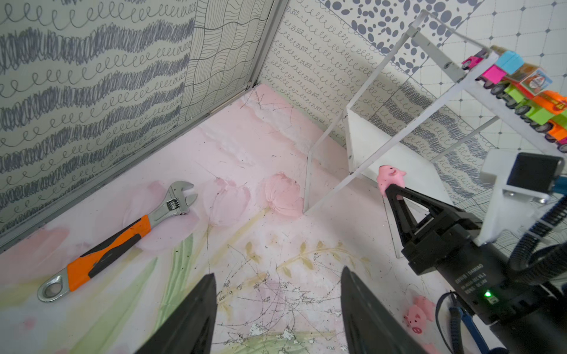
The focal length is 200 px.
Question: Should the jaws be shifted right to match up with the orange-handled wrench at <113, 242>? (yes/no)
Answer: No.

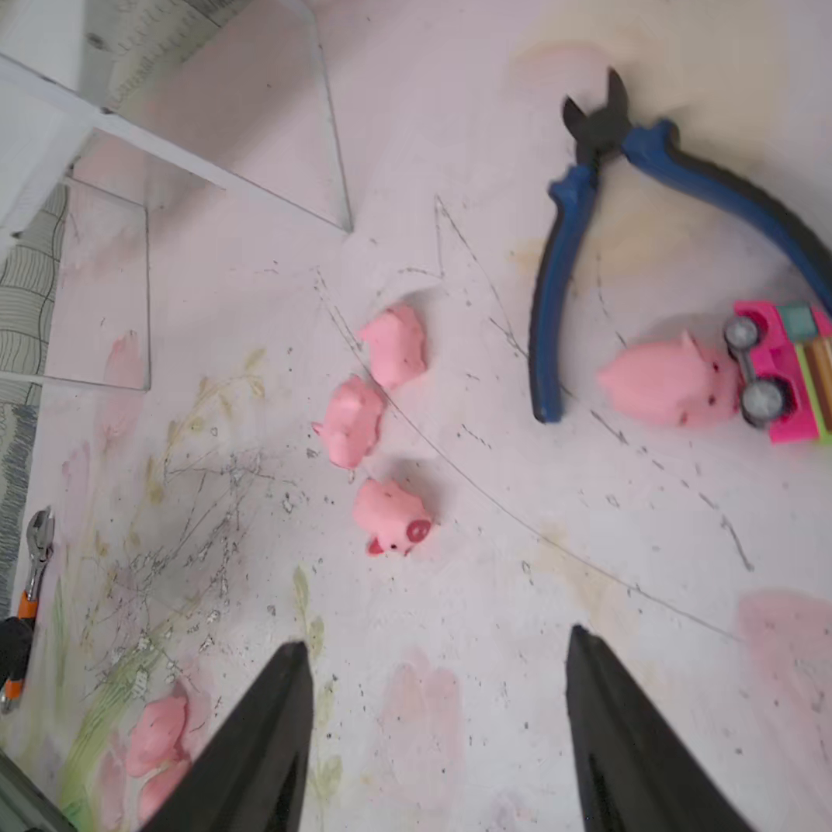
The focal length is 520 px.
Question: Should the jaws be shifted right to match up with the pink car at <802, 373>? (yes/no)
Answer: Yes.

